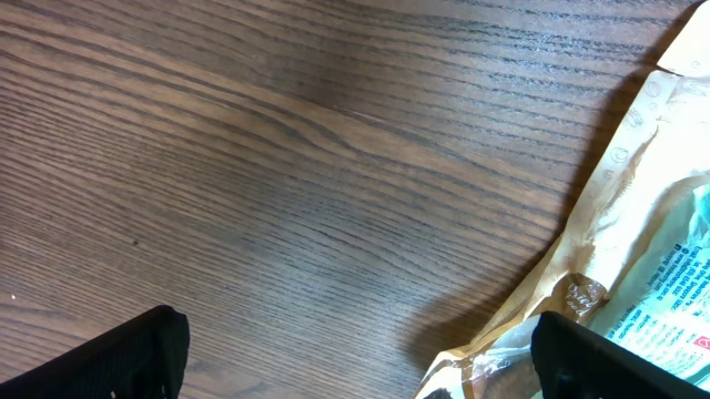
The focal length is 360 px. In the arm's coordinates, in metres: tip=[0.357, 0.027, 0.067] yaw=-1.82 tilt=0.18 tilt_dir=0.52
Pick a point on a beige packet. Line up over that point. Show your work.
Beige packet: pixel (655, 164)
Spot straight below the gripper: (375, 223)
Gap right in the image: about 0.101 m
Gap up in the image: about 0.035 m
Image right, in the arm's axes = (cos(yaw), sin(yaw)) = (cos(-1.82), sin(-1.82)) = (-0.247, -0.969)
Image up, in the arm's axes = (-sin(yaw), cos(yaw)) = (0.969, -0.247)
Move = gap right * image right + gap up * image up = 0.101 * (-0.247, -0.969) + 0.035 * (0.969, -0.247) = (0.009, -0.107) m
New position = tip + move = (0.357, 0.027) + (0.009, -0.107) = (0.366, -0.080) m
Distance to move = sqrt(0.009^2 + (-0.107)^2) = 0.107 m
Lined up to begin with (within 0.02 m)? 0.107 >= 0.02, so no
